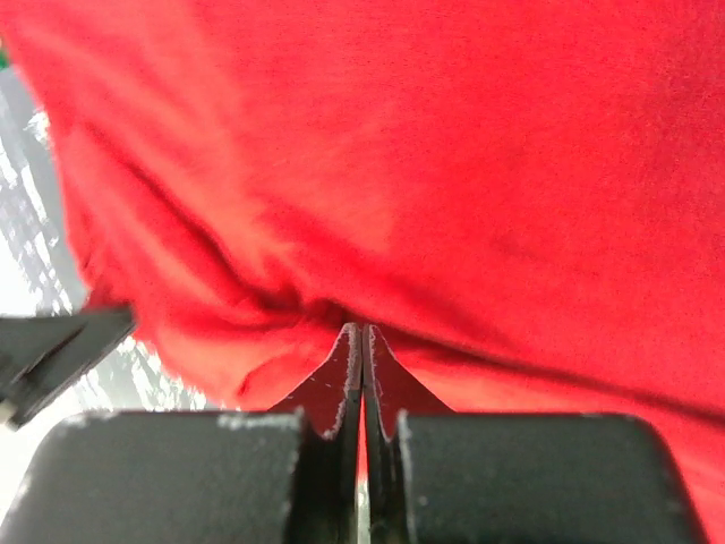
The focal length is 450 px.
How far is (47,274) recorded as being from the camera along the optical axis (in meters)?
0.445

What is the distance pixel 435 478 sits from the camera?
0.031 m

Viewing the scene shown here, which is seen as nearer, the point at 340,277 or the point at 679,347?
the point at 679,347

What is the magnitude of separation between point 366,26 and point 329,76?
0.070 ft

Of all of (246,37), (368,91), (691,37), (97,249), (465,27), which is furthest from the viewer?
(97,249)

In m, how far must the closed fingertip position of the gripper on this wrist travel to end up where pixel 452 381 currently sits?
0.046

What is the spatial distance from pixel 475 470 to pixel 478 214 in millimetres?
119

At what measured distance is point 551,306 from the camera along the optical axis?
0.465ft

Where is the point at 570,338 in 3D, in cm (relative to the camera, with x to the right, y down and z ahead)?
(6.5, 2.0, 14.2)

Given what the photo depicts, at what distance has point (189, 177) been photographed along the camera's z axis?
21.5 cm

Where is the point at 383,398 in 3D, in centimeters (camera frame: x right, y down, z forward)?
(0.3, 2.4, 8.6)

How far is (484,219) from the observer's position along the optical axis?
0.142 metres

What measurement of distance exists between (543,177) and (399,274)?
6.3 cm

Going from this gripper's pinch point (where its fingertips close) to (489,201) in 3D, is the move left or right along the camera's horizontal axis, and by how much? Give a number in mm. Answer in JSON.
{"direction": "right", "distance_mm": 40}

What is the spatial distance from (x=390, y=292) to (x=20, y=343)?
0.820ft

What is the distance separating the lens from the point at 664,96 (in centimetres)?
10.2

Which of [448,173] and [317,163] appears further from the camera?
[317,163]

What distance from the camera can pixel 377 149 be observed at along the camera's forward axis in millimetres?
151

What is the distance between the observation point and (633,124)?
10.8 cm

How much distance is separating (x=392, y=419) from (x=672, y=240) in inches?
3.60

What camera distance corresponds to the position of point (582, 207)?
123 mm

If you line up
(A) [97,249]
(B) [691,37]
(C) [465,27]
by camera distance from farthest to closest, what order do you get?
(A) [97,249]
(C) [465,27]
(B) [691,37]

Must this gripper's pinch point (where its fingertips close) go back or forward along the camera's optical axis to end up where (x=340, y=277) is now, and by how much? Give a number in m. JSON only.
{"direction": "forward", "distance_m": 0.032}

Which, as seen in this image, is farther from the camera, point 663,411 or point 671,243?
point 663,411

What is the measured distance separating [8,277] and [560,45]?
2.089 feet

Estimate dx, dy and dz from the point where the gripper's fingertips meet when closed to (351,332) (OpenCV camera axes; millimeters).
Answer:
(-3, -2, -11)

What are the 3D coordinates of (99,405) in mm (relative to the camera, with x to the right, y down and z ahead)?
(-323, 155, 530)
